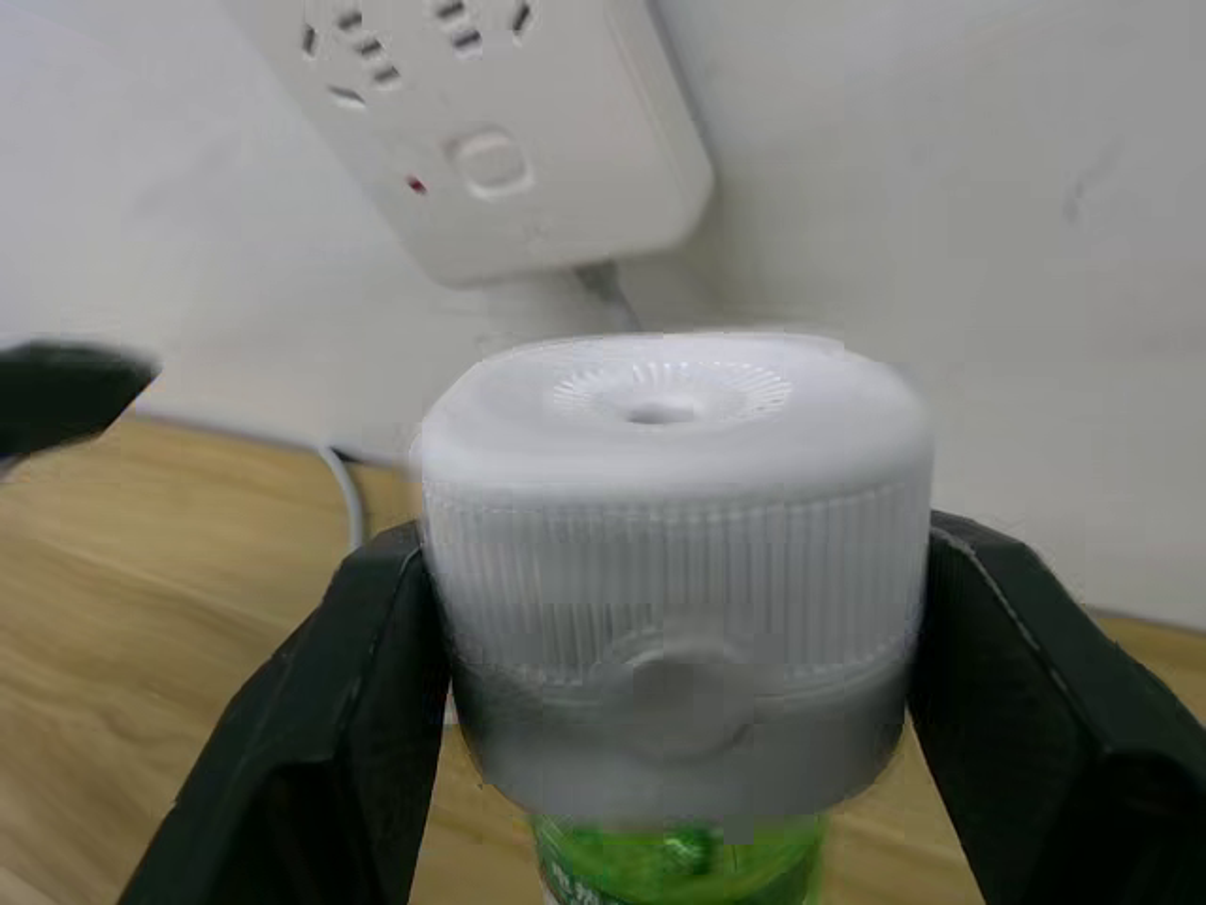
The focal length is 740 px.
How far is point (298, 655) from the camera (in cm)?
6.6
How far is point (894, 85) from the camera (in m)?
0.163
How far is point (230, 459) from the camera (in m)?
0.445
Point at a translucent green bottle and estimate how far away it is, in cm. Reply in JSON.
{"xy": [684, 866], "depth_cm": 8.0}
